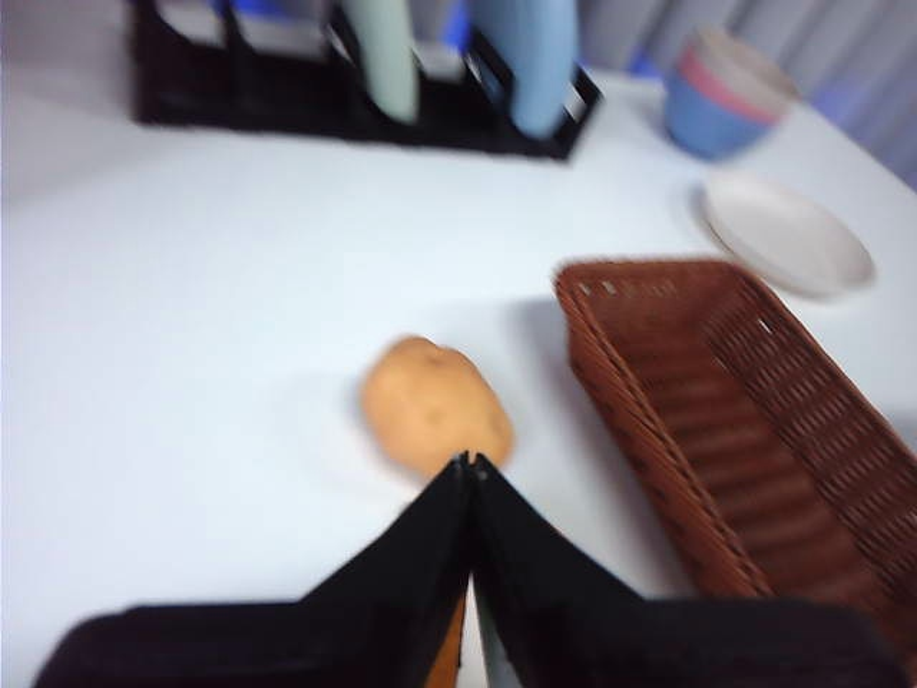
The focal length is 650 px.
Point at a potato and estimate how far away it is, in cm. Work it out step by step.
Location: (433, 407)
Opposite edges: (379, 449), (483, 380)
Apparent size = √((483 - 379)² + (449 - 380)²) = 125 px
Actual size ≈ 6.5 cm
Distance = focal length · actual size / apparent size = 650 · 6.5 / 125 = 33.8 cm
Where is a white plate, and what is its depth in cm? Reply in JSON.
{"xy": [784, 230], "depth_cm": 71.8}
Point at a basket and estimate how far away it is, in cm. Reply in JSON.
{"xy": [744, 416], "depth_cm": 44.9}
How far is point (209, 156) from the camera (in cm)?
48.9
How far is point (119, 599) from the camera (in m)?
0.276
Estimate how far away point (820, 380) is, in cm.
42.0
